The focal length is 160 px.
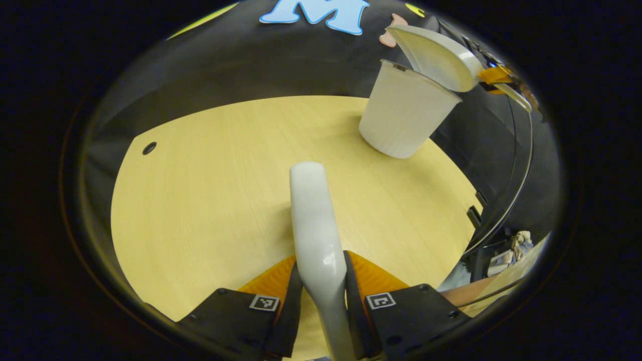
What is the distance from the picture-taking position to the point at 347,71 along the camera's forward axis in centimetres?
44.1

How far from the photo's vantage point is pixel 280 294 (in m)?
0.077

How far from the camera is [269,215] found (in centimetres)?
22.8

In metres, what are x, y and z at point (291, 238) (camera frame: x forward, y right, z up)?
(0.214, -0.041, -0.091)

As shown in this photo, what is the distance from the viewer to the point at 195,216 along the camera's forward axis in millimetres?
197

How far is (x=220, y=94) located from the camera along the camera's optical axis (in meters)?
0.340

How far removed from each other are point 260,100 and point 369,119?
1.154ft

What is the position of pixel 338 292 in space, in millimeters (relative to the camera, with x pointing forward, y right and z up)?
(97, 14, -97)

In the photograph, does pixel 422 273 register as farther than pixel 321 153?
No

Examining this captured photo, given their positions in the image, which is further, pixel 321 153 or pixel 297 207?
pixel 321 153

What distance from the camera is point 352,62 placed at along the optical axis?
1.341 ft

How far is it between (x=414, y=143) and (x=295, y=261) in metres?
0.370

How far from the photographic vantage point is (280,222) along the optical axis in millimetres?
225

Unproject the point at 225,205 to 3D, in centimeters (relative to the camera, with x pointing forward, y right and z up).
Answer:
(22.2, -15.1, -4.2)

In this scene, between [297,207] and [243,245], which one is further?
[243,245]

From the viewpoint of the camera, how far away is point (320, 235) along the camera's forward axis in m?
0.120

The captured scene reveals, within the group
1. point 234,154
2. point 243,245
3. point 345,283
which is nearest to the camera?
point 345,283

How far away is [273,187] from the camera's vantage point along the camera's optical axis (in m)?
0.259

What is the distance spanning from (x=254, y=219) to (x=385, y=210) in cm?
22.6

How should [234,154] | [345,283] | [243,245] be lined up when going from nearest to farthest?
1. [345,283]
2. [243,245]
3. [234,154]

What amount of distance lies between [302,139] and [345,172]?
12.9 centimetres

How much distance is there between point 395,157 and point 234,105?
500mm

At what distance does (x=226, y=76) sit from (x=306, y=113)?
281 mm
